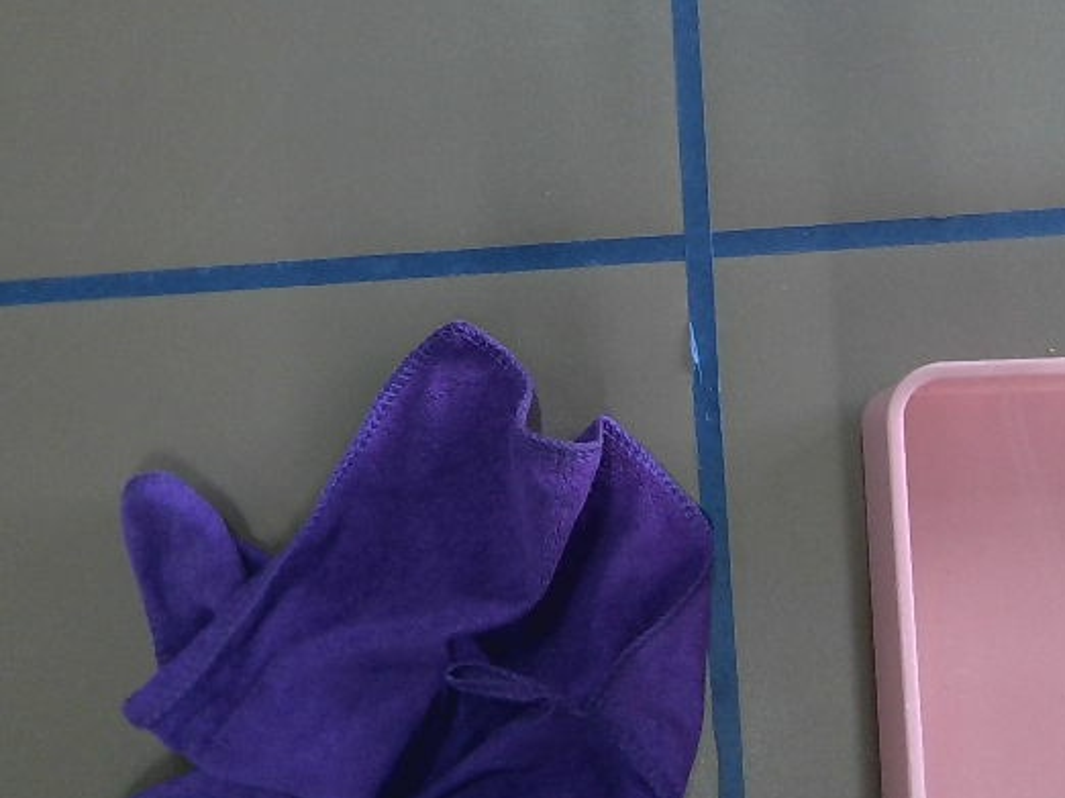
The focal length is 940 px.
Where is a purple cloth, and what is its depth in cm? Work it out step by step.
Pixel: (427, 631)
Endpoints: (133, 567), (711, 567)
Span in pixels = 711 - 133 = 578 px
Physical span ≈ 21.9 cm
Depth = focal length × physical span / span in pixels = 940 × 21.9 / 578 = 35.6 cm
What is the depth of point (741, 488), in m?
0.353
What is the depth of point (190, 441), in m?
0.367
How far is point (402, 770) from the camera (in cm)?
34.3
